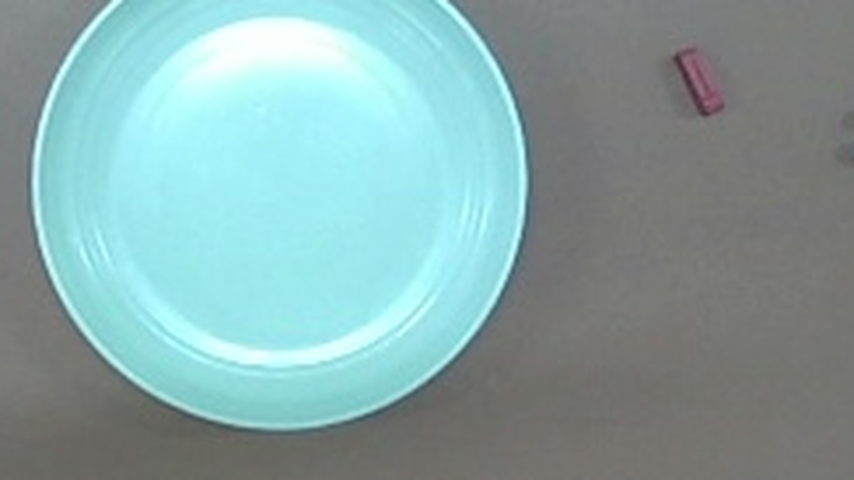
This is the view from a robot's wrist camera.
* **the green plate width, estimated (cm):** 19.7
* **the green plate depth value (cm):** 55.7
